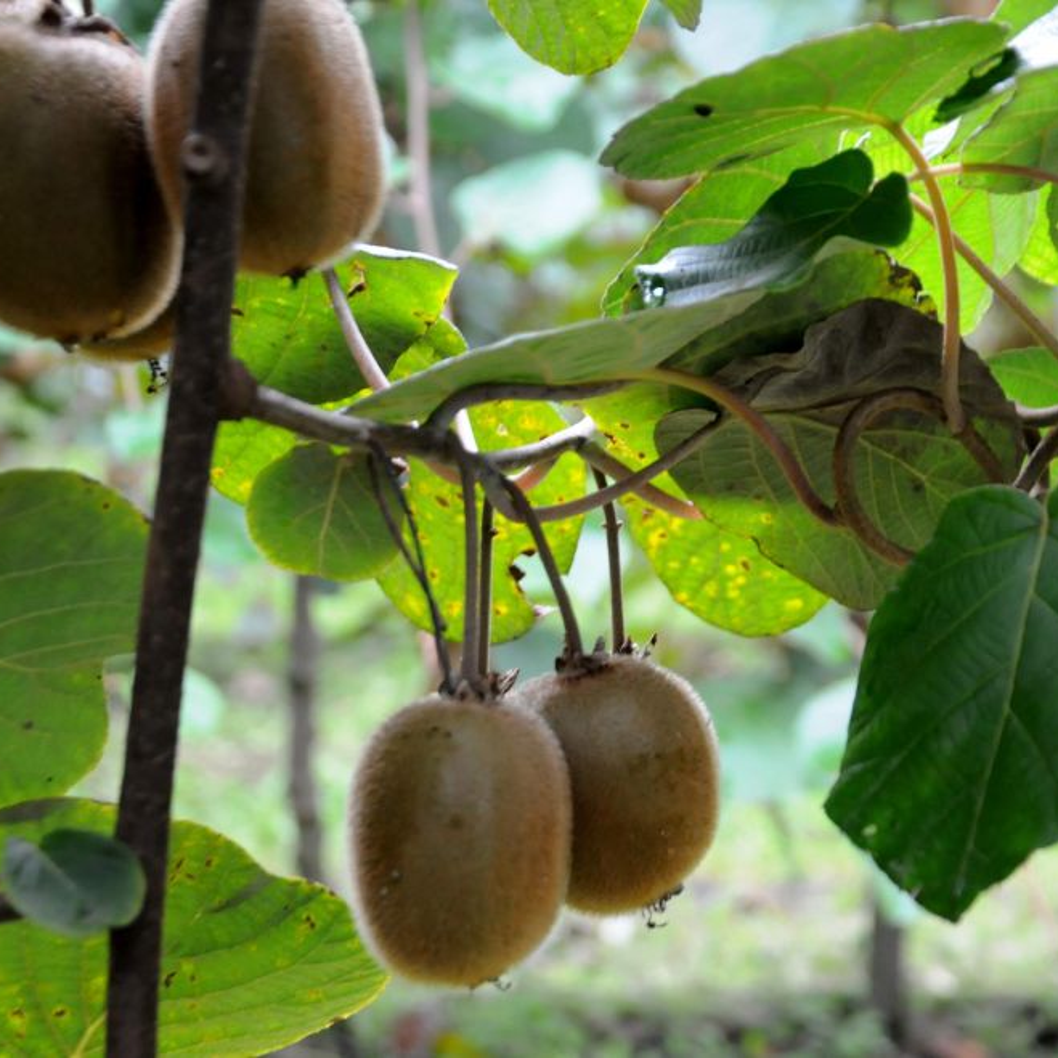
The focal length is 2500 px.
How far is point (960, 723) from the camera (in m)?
0.529
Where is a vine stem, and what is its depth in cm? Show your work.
Position in the image: (946, 280)
Endpoints: (898, 122), (959, 431)
Apparent span = √((959 − 898)² + (431 − 122)²) = 315 px
True span ≈ 7.4 cm
Distance = focal length × true span ÷ apparent span = 2500 × 7.4 ÷ 315 = 58.7 cm
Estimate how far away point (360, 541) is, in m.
0.627
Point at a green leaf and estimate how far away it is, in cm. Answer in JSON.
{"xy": [1025, 678], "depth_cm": 52.6}
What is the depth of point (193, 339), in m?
0.475
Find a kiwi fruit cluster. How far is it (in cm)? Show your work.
Position in the image: (529, 813)
Endpoints: (358, 899), (708, 720)
Apparent span = √((708 − 358)² + (899 − 720)²) = 393 px
True span ≈ 8.6 cm
Distance = focal length × true span ÷ apparent span = 2500 × 8.6 ÷ 393 = 54.7 cm
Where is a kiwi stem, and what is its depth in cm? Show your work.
Position in the image: (471, 580)
Endpoints: (467, 461), (472, 686)
Apparent span = √((472 − 467)² + (686 − 461)²) = 225 px
True span ≈ 4.9 cm
Distance = focal length × true span ÷ apparent span = 2500 × 4.9 ÷ 225 = 54.4 cm
